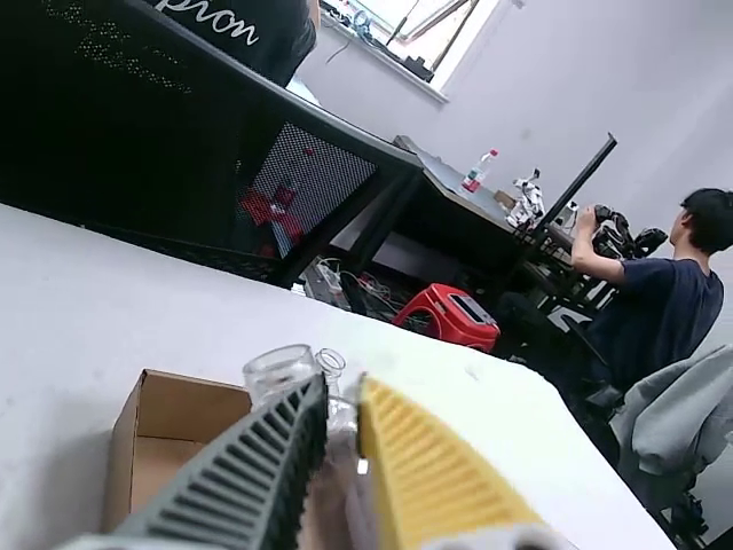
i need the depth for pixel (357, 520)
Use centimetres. 37.0 centimetres.
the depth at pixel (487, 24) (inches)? Roughly 95.4 inches from the viewpoint.
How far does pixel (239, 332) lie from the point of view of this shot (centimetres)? Depth: 50.1 centimetres.
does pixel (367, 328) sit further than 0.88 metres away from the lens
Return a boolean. False
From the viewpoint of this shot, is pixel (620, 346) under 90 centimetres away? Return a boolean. False
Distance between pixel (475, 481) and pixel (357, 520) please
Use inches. I'd say 12.4 inches.
